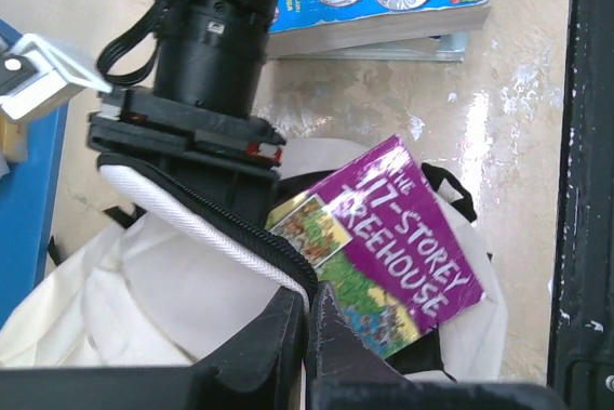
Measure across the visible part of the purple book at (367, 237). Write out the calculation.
True size ≈ 12.1 cm
Endpoints: (329, 175), (427, 332)
Size in the image = √((427 − 329)² + (332 − 175)²) = 185 px
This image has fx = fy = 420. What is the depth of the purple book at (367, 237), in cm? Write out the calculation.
Distance = focal length × true size / size in the image = 420 × 12.1 / 185 = 27.5 cm
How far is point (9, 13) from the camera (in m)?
0.46
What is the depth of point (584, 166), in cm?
39.7
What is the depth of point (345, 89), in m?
0.43
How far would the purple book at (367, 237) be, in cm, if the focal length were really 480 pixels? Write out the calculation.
Distance = focal length × true size / size in the image = 480 × 12.1 / 185 = 31.4 cm
